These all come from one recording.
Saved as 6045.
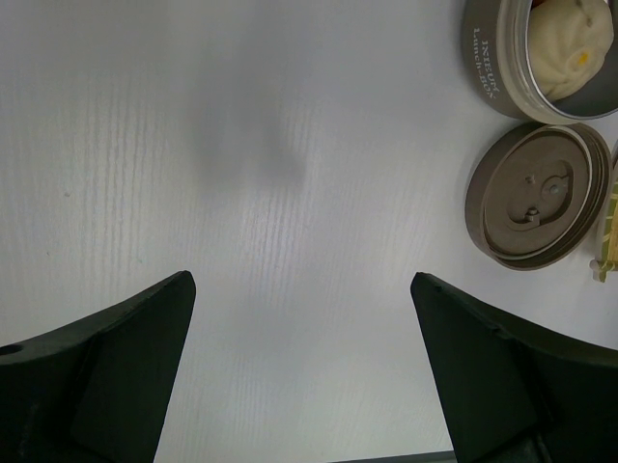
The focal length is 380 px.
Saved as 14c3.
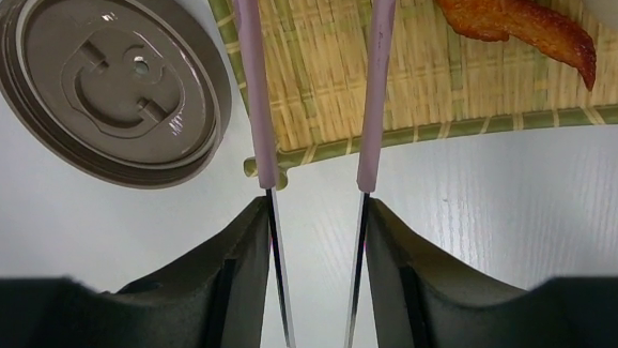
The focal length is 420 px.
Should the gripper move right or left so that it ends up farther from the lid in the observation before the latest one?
left
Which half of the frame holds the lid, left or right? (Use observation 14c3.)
left
